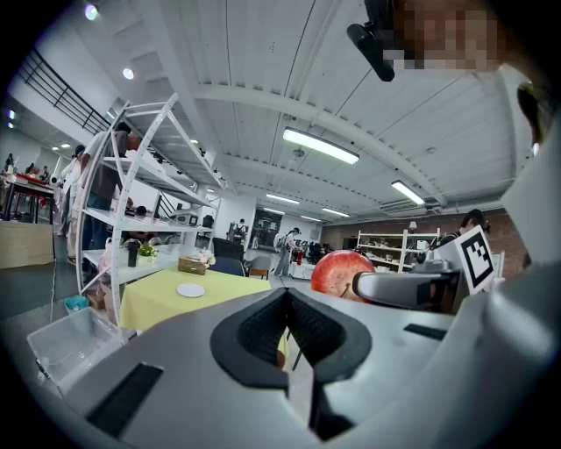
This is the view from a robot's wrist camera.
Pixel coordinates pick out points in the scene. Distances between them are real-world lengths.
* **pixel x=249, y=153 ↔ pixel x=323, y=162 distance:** 6 feet.
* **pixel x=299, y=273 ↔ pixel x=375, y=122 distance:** 12 feet.
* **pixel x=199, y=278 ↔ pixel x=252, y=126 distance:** 8 feet.
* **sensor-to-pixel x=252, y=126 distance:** 7 feet.
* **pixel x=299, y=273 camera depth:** 12 feet.
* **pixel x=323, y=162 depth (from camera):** 9 feet.
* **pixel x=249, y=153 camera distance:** 10 feet.
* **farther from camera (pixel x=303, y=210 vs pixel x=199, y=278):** Pixel x=303, y=210.
